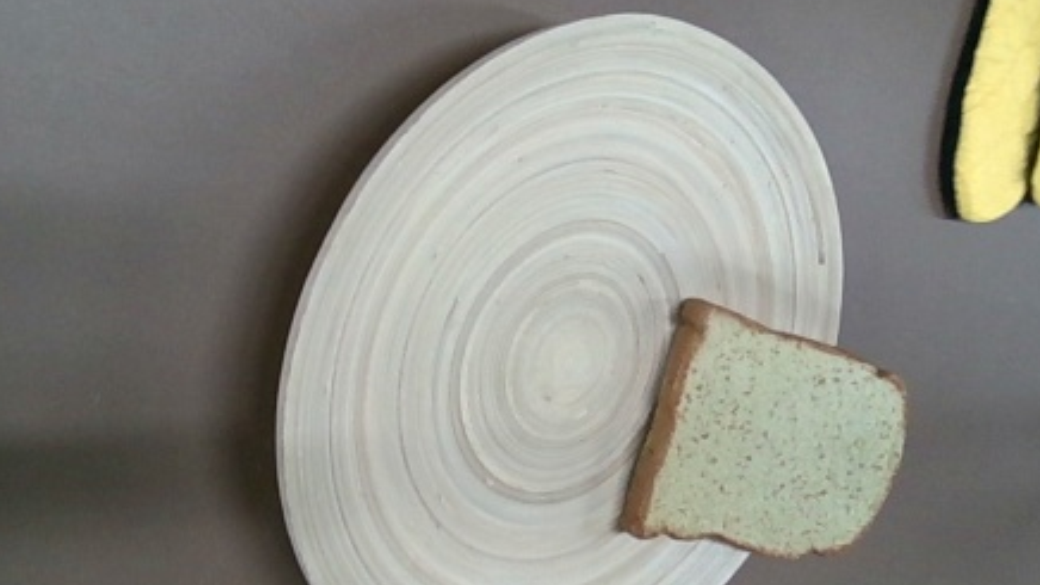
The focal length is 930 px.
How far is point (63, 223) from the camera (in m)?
0.29
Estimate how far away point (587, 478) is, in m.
0.44
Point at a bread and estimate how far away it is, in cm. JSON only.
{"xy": [774, 440], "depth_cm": 45.1}
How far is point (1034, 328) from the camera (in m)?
0.68
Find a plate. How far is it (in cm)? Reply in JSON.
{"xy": [509, 368], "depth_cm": 39.8}
